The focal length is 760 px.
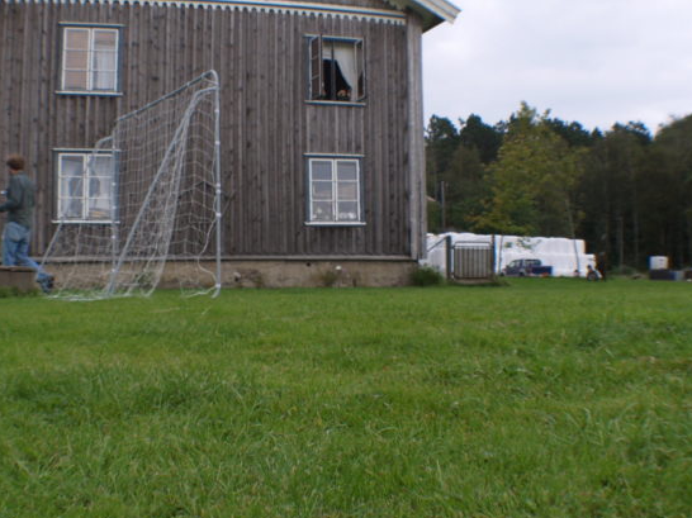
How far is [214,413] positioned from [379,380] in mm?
974

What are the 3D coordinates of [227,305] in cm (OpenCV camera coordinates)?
(-142, 57, 893)

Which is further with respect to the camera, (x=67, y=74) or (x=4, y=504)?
(x=67, y=74)

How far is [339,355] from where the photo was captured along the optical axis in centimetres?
459

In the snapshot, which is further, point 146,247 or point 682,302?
point 146,247

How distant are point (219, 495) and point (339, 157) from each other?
16.0 metres

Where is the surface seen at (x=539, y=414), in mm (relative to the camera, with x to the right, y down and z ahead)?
(783, 642, 3088)

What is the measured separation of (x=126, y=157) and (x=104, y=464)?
14800mm

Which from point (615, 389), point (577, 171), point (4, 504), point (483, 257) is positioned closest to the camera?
point (4, 504)

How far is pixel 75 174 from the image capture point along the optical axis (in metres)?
16.4

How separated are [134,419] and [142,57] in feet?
49.5

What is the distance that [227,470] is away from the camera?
242 centimetres

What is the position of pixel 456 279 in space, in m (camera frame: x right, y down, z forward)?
(2.73, 0.56, 19.11)

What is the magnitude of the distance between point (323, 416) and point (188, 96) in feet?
47.8

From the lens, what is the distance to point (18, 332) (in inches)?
234

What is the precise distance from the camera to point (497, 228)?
162 ft

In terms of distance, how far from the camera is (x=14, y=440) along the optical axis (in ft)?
8.98

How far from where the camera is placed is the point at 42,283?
13799mm

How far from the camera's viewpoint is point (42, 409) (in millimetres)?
3263

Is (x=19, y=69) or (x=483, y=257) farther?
(x=483, y=257)

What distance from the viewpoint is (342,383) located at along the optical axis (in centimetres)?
375

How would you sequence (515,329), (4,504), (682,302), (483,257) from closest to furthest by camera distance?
1. (4,504)
2. (515,329)
3. (682,302)
4. (483,257)

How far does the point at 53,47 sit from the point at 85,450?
15.8 meters
